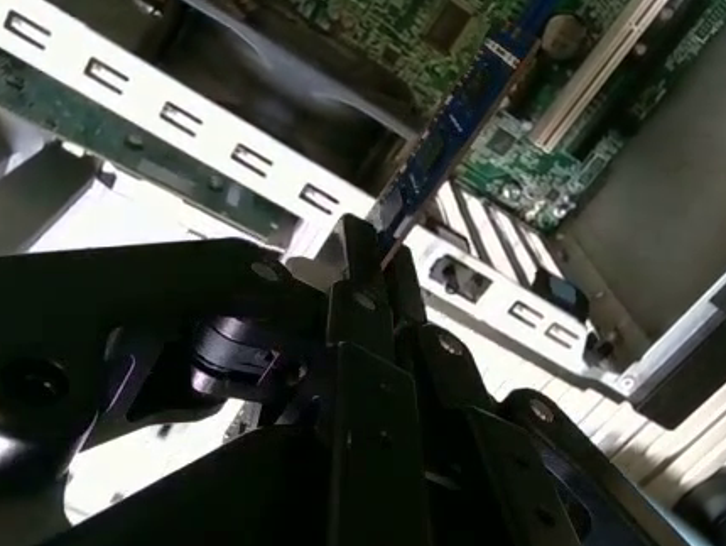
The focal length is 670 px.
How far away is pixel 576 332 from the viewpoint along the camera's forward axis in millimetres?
216

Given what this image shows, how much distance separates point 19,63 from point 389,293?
24.7 centimetres

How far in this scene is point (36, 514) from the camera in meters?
0.066

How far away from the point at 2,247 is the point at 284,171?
0.460 feet

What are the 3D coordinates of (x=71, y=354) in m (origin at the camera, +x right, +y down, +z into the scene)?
(-0.033, 0.009, 0.075)

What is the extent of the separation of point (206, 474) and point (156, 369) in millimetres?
33

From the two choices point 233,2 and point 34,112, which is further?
point 34,112

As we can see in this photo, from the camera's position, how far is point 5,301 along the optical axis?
77 millimetres

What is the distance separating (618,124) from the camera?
34.5 cm

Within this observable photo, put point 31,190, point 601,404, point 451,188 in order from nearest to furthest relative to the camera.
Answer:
point 31,190
point 451,188
point 601,404

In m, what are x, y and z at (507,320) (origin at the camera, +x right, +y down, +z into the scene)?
(0.046, 0.015, 0.213)

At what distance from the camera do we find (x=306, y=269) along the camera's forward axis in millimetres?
132

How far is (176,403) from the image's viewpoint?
0.102 metres

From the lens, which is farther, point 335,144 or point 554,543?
point 335,144

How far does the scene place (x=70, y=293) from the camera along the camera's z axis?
0.083 m

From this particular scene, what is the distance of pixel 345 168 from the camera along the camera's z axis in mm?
204

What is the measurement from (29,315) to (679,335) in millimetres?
209

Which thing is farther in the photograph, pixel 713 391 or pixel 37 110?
pixel 37 110

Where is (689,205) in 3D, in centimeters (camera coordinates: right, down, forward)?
(14.0, -2.9, 29.0)

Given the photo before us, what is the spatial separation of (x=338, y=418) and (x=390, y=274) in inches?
2.67

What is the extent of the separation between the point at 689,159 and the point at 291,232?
18.5 centimetres

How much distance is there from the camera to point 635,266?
0.989ft

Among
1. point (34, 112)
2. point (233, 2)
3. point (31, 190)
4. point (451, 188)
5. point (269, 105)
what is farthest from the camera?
point (451, 188)
